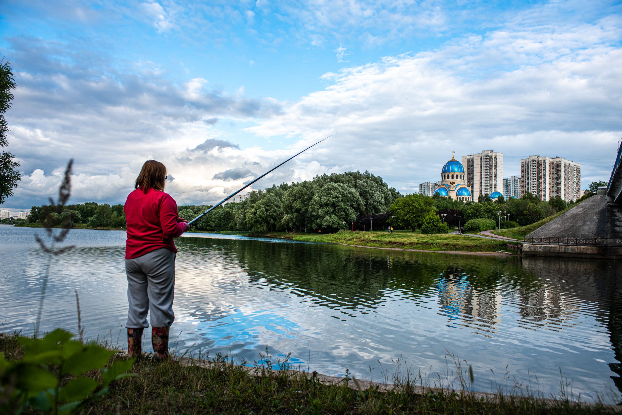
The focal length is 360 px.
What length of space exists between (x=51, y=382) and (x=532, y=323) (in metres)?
12.0

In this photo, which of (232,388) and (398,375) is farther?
(398,375)

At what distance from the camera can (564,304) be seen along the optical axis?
13180 millimetres

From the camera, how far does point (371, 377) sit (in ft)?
17.9

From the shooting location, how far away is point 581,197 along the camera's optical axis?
7356 centimetres

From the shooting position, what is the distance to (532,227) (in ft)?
175

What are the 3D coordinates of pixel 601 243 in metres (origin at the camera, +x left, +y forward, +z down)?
(-28.24, 35.28, 3.47)

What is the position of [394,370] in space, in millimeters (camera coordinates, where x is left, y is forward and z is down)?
(-1474, 6387, 2866)

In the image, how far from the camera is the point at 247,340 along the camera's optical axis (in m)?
8.00

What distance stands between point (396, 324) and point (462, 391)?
19.3 feet

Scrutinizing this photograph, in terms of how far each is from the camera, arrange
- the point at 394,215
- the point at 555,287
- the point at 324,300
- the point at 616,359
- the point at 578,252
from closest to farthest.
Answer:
the point at 616,359
the point at 324,300
the point at 555,287
the point at 578,252
the point at 394,215

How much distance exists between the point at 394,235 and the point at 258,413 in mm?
51632

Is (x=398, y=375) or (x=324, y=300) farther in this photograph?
(x=324, y=300)

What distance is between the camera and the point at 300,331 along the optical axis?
895 centimetres

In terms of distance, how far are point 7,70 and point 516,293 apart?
17991mm

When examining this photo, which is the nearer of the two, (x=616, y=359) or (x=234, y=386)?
(x=234, y=386)

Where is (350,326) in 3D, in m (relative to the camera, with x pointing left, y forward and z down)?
(-1.03, 9.47, 3.11)

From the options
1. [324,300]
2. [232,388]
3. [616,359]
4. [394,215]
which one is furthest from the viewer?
[394,215]

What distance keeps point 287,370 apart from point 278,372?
0.24 meters

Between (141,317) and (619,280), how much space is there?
956 inches

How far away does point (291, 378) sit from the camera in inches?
181

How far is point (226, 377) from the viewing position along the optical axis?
14.8 ft

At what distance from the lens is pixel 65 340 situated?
1.44 m
